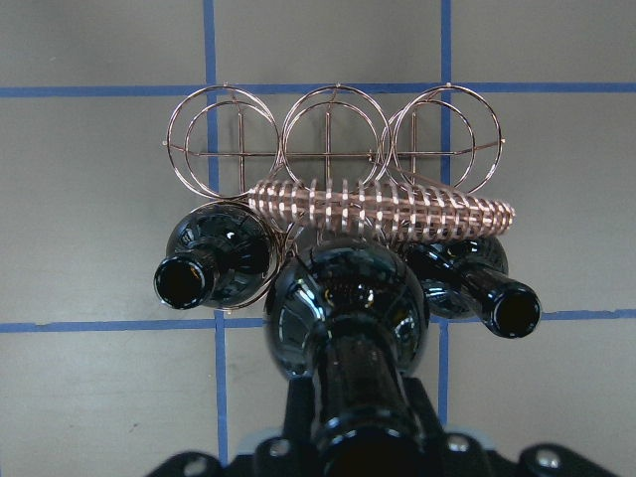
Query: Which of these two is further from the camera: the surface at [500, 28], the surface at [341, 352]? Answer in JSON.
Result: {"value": "surface at [500, 28]"}
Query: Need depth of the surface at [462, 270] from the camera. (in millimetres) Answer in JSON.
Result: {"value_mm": 284}
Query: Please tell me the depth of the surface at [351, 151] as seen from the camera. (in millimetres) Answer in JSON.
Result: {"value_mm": 467}
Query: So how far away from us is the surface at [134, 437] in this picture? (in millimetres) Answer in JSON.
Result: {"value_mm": 492}
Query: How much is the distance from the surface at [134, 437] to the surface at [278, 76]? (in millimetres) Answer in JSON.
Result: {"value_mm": 410}
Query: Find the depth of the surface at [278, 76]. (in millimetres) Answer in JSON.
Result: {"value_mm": 458}
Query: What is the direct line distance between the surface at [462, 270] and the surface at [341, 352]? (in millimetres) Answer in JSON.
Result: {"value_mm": 158}
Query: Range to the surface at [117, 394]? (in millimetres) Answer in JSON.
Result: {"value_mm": 486}
